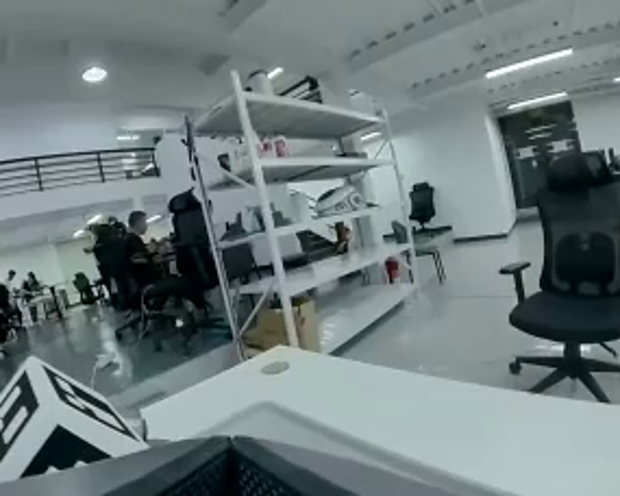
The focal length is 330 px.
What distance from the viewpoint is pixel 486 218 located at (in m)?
5.51

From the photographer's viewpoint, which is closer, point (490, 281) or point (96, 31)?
point (96, 31)

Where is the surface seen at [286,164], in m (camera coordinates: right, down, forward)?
(-0.135, -0.503, 1.964)

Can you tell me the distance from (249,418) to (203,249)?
1.92 m

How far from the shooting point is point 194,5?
2092 millimetres

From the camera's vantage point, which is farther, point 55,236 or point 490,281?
point 55,236

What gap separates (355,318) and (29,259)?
621.0cm

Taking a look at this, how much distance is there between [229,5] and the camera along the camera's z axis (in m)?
2.23

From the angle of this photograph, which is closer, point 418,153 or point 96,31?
point 96,31

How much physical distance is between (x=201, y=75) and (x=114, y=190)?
3096mm

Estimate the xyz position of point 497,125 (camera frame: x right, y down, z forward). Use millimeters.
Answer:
(3329, -2180, 5553)

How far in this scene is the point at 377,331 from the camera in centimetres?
261.0

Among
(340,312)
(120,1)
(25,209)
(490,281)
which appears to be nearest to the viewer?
(120,1)

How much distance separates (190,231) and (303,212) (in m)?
0.87

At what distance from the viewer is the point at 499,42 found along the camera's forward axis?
3789 millimetres

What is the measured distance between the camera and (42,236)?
5.12 m

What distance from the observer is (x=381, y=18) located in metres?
2.96

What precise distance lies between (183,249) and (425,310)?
2.12 metres

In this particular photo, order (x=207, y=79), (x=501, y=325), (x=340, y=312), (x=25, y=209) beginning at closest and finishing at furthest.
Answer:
(x=501, y=325) < (x=340, y=312) < (x=25, y=209) < (x=207, y=79)

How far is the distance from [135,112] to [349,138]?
5839mm

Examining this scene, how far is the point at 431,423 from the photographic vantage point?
1.107 ft

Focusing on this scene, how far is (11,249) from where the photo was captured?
4.68 m

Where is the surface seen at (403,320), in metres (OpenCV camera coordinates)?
(0.800, 0.599, 2.748)
